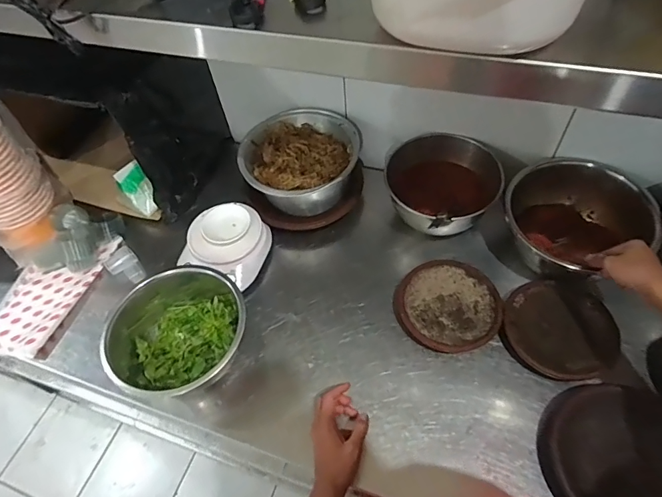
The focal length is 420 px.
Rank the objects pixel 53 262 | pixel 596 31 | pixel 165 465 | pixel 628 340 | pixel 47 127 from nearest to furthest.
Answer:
pixel 596 31
pixel 628 340
pixel 53 262
pixel 47 127
pixel 165 465

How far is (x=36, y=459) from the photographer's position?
1501 mm

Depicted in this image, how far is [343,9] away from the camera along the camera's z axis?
67.4 centimetres

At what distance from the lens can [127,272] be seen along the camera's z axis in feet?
2.605

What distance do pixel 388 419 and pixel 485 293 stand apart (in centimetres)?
26.8

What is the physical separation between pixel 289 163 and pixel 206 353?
0.380 metres

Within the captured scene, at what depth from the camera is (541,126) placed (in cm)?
74.3

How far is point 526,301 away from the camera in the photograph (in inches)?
27.68

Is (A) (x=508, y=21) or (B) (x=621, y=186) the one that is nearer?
(A) (x=508, y=21)

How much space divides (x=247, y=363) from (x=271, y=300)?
11.9 cm

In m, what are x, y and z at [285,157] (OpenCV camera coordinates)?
(-0.089, -0.176, 0.822)

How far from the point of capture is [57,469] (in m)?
1.486

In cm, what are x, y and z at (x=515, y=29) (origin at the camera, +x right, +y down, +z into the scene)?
(15.6, -18.5, 35.7)

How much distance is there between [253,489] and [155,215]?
3.231 feet

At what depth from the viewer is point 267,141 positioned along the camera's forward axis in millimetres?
843

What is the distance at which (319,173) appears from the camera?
0.814 m

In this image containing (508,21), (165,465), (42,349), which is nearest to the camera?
(508,21)

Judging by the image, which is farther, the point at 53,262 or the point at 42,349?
the point at 53,262

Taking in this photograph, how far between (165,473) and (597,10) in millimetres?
1680

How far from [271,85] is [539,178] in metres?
0.586

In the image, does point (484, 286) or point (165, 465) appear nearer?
point (484, 286)

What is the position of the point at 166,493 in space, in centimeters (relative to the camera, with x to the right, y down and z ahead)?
(-54.9, 81.6, 140.9)

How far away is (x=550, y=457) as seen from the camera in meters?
0.570
